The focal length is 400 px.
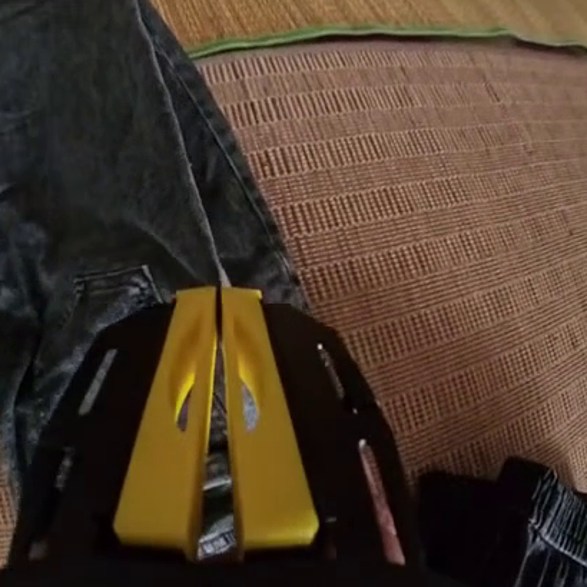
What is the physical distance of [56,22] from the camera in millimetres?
494

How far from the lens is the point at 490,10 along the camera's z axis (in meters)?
0.699

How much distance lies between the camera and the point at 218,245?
433 millimetres

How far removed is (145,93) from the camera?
1.577ft

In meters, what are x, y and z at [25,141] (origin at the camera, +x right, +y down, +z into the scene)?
(-0.348, -0.206, 0.441)

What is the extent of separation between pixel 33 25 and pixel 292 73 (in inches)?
17.02

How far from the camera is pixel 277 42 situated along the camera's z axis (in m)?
0.552

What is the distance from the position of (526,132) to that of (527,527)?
23.28 inches

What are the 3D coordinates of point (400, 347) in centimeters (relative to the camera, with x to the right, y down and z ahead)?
(12.5, 6.1, 46.8)

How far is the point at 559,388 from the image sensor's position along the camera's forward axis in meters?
0.502

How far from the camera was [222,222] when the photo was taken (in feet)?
1.454

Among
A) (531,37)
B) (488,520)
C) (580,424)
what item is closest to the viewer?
(488,520)

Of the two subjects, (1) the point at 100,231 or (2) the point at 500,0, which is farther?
(2) the point at 500,0

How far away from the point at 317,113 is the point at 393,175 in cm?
13.1

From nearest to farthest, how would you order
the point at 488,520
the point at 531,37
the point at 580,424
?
the point at 488,520
the point at 580,424
the point at 531,37

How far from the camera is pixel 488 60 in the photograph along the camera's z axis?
64.7 centimetres

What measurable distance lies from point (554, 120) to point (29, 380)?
0.907 meters

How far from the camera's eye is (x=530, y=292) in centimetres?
53.0

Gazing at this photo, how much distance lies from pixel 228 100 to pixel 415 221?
0.293 m

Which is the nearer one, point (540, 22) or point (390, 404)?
point (390, 404)

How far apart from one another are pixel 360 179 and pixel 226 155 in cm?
17.2

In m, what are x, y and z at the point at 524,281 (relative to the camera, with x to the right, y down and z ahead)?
(0.326, -0.017, 0.532)
